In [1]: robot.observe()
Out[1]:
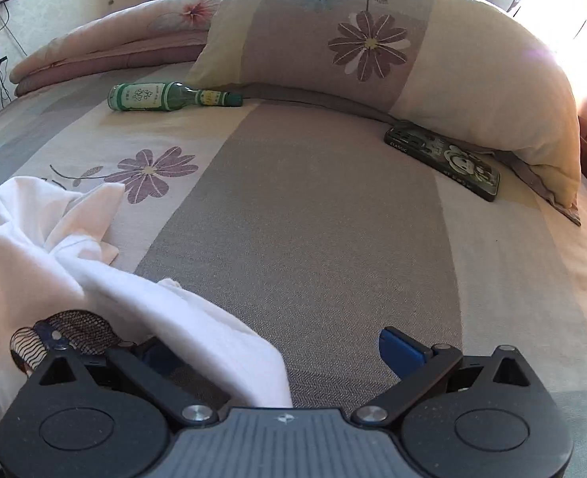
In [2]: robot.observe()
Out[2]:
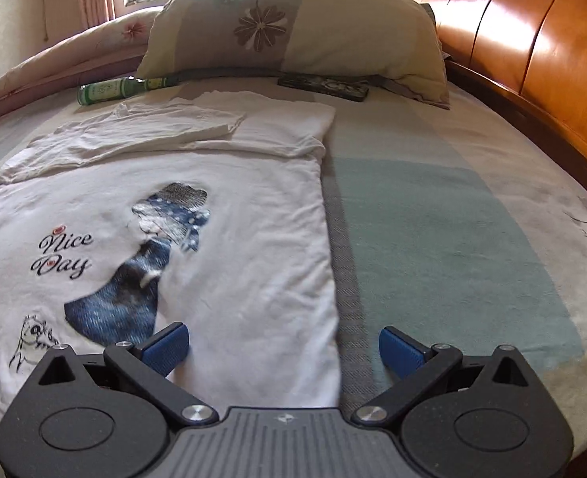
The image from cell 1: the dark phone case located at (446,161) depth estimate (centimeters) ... 32.8
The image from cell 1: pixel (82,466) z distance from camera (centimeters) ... 3.0
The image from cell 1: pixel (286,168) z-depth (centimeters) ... 29.9
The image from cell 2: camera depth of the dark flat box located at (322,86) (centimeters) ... 48.5
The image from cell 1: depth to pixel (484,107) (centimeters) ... 31.1
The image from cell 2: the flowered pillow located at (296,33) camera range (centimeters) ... 47.8
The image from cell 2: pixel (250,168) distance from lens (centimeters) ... 26.7
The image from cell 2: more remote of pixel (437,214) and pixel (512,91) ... pixel (512,91)
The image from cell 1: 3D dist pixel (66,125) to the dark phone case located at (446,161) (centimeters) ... 63.8
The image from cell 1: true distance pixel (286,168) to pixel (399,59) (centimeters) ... 22.4
